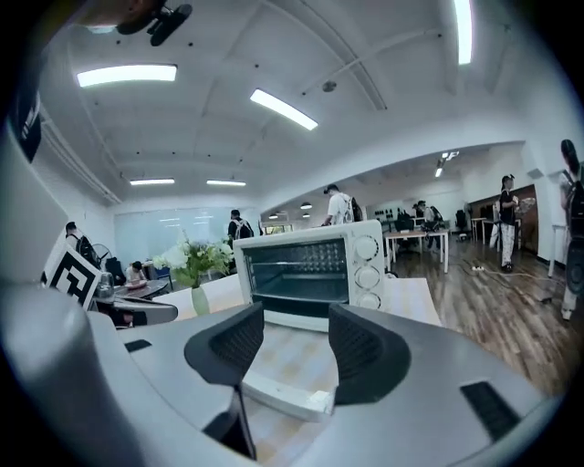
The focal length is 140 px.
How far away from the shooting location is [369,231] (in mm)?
256

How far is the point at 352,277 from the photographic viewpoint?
29.2 cm

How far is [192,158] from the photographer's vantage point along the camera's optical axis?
11.335ft

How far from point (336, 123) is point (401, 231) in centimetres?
314.0

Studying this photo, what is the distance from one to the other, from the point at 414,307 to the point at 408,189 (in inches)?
175.28

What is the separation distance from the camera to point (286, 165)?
4.333 m

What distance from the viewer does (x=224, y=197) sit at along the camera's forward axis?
493.3 centimetres

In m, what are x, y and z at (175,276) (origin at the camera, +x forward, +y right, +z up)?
(0.375, -0.410, -0.137)

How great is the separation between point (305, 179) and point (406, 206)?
3223mm

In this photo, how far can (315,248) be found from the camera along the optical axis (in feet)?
1.857

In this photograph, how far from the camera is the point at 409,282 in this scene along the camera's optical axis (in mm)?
476

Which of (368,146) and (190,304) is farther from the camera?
(368,146)

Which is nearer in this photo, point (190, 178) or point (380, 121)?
point (380, 121)

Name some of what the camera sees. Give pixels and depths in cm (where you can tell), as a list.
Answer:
- handle [282, 394]
- oven [314, 268]: 57.0 cm

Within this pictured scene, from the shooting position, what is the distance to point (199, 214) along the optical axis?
14.344ft

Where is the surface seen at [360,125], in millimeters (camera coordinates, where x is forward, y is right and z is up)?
(2563, 1538, 2632)

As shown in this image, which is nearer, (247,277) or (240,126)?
(247,277)

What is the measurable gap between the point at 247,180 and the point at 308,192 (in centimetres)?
301.9
